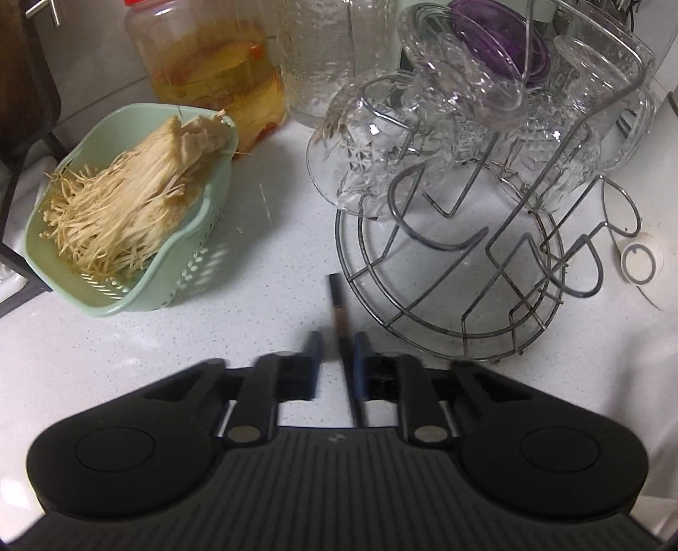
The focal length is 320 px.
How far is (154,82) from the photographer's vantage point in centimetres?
16.3

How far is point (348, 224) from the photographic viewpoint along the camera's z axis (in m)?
0.20

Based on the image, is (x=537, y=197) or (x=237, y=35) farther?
(x=537, y=197)

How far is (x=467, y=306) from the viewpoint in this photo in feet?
0.59

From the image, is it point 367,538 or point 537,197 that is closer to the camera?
point 367,538

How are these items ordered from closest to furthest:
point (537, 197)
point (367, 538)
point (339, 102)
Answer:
point (367, 538) → point (339, 102) → point (537, 197)

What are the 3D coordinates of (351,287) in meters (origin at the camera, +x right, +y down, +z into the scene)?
(0.008, 0.011, 0.185)

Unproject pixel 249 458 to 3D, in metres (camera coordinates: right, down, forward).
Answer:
(-0.017, 0.036, 0.051)

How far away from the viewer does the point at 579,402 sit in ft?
0.50

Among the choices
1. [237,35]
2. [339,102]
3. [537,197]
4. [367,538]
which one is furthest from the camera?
[537,197]

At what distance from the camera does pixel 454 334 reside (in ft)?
0.57

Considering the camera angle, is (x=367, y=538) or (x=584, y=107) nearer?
(x=367, y=538)

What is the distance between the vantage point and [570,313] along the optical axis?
178 millimetres

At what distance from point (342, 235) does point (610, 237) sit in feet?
0.78

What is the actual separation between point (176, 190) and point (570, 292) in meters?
0.24

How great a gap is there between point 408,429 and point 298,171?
19.7 centimetres

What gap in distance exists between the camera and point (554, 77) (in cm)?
10.4

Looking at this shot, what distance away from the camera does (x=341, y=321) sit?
177 mm

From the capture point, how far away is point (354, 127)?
0.13m

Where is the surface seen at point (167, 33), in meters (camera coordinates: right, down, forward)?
(-0.101, -0.138, 0.128)

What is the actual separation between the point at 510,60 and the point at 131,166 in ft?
0.57

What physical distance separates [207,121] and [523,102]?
0.14 metres

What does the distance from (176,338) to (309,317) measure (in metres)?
0.08
